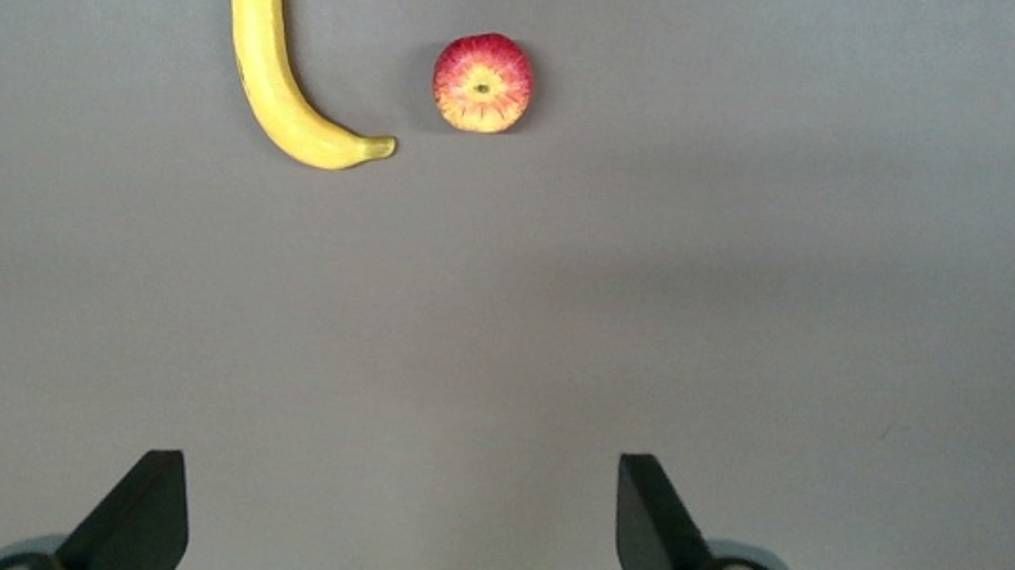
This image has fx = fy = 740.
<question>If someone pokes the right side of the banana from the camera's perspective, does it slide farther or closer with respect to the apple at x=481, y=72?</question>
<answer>Farther.</answer>
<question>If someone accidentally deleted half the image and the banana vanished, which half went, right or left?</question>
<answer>Left.</answer>
